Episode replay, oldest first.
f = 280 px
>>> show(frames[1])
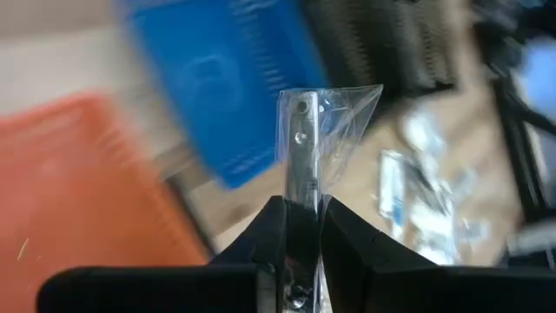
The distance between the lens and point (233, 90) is 248 mm.
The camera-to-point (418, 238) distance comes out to 364 mm.
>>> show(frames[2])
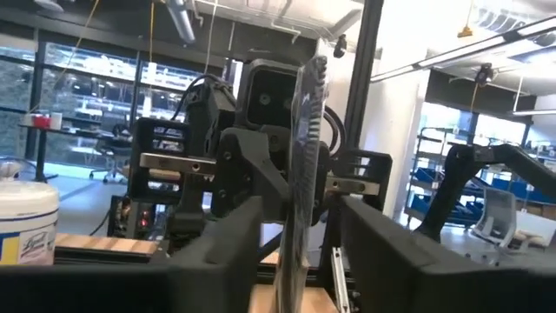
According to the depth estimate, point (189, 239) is 632 mm from the camera.
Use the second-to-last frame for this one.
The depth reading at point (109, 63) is 201 mm.
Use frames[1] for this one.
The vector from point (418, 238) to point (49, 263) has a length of 378 mm.
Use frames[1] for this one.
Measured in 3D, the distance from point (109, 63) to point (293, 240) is 193 mm.
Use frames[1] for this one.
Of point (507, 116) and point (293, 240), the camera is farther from point (507, 116).
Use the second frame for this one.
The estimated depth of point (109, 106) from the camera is 3865 mm.
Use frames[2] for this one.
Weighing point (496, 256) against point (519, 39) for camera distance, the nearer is point (519, 39).
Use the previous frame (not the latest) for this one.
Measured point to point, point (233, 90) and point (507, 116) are 567 mm apart.
